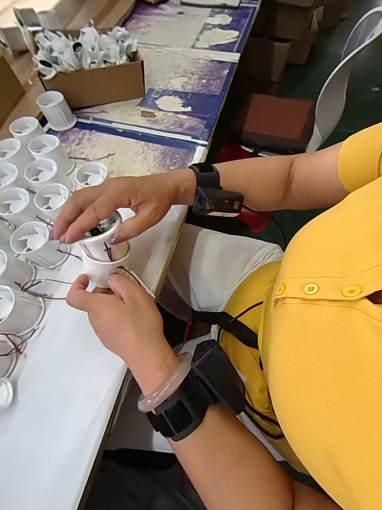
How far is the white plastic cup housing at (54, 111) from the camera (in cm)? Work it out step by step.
Endpoints: (45, 91), (67, 130)
True size ≈ 9.3 cm
Size in pixels = √((67 - 45)² + (130 - 91)²) = 45 px
Focal length ≈ 210 px
Distance from the camera = focal length · true size / size in pixels = 210 · 9.3 / 45 = 43.4 cm
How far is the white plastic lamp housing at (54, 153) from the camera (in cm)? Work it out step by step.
Endpoints: (28, 142), (74, 166)
True size ≈ 9.5 cm
Size in pixels = √((74 - 28)² + (166 - 142)²) = 52 px
Distance from the camera = focal length · true size / size in pixels = 210 · 9.5 / 52 = 38.4 cm
